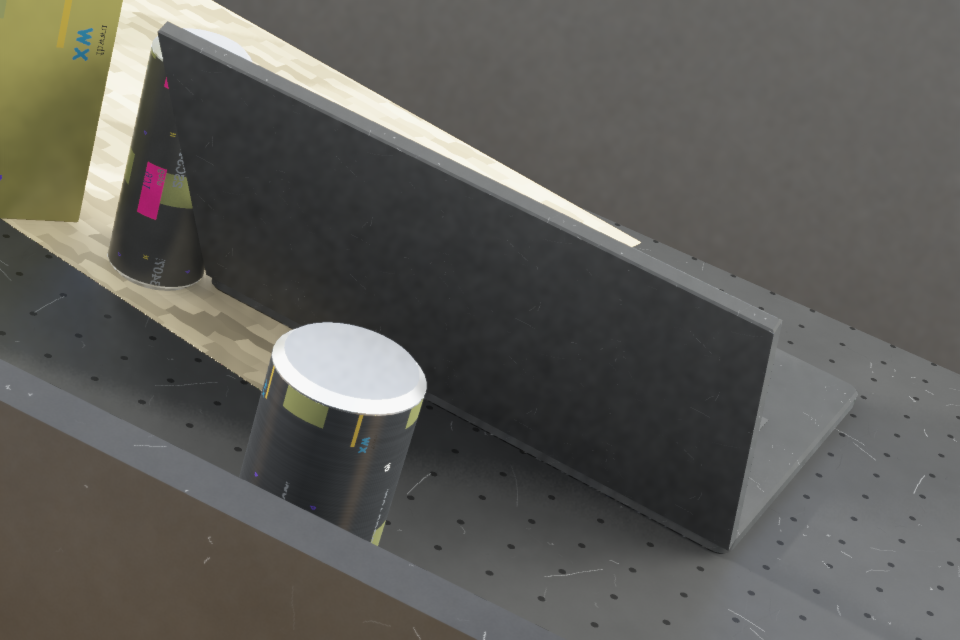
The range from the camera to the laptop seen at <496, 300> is 96.2 centimetres.
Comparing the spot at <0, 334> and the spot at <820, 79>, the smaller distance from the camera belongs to the spot at <0, 334>.
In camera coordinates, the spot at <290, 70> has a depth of 140.1 centimetres.
